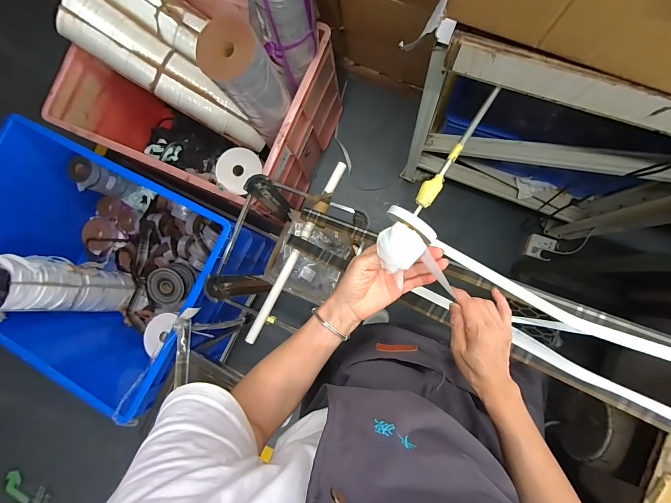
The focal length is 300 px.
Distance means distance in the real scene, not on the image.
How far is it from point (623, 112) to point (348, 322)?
500 mm

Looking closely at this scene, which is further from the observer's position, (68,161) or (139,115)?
(139,115)

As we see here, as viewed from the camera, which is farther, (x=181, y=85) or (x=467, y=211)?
(x=467, y=211)

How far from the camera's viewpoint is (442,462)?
0.801 feet

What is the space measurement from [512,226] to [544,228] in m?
0.104

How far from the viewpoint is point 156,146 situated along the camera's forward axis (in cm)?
141.6

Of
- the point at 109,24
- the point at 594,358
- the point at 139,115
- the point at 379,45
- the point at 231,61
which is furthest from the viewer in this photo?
the point at 139,115

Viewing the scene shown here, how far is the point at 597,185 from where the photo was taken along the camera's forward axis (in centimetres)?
83.2

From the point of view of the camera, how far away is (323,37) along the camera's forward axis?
0.908 m

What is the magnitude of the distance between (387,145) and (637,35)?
3.193ft

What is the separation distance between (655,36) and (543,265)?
0.970 m

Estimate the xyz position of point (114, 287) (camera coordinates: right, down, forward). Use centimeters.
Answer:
(-86.1, 13.9, 117.0)

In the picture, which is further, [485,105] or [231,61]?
[231,61]

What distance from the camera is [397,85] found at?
47.96 inches

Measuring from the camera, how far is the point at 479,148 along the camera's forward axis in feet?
2.691

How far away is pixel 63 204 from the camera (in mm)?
1140

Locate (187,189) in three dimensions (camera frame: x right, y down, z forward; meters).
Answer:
(-0.658, -0.276, 1.337)

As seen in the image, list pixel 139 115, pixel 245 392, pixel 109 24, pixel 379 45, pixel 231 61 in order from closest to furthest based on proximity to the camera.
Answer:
pixel 245 392, pixel 231 61, pixel 109 24, pixel 379 45, pixel 139 115

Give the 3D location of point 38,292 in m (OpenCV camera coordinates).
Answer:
(-0.891, 0.122, 0.899)

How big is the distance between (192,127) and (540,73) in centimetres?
137.4

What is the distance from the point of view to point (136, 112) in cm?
131.9

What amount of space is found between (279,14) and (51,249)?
1.216 metres

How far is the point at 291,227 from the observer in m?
1.088
